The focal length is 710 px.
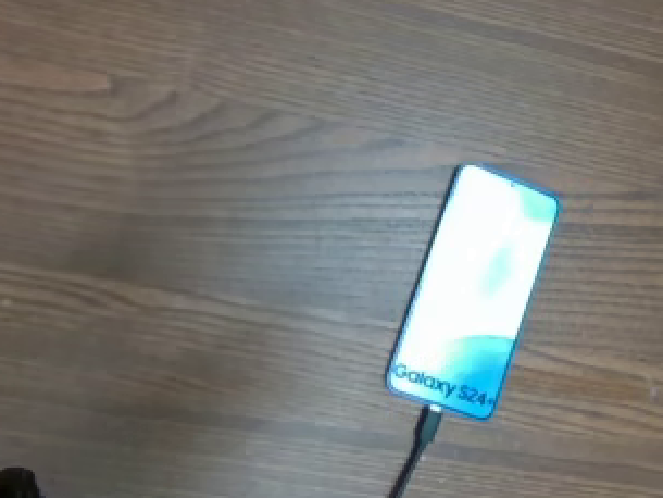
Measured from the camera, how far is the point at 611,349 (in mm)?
476

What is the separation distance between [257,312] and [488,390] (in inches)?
6.21

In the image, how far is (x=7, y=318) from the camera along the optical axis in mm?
432

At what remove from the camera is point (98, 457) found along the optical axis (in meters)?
0.433

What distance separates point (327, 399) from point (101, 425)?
5.39 inches

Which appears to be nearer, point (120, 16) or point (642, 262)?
point (120, 16)

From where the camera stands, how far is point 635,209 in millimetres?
483

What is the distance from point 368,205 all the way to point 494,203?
0.084 meters

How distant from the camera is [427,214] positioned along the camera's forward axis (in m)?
0.465

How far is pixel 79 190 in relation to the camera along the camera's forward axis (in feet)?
1.445

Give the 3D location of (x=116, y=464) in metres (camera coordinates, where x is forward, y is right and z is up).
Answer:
(0.434, -0.129, -0.130)

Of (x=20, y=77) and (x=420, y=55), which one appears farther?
(x=420, y=55)

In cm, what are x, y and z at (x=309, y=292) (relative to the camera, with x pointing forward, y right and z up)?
(45.3, -1.3, -2.8)

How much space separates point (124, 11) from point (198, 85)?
0.063 metres

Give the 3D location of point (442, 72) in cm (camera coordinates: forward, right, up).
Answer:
(47.2, 7.5, 11.8)

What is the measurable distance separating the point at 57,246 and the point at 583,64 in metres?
0.367

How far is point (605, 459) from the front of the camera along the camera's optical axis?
0.471m

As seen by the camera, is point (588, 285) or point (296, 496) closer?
point (296, 496)

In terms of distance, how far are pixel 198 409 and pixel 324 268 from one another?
0.117 meters

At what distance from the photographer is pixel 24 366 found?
1.414 ft

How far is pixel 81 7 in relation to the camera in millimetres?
447
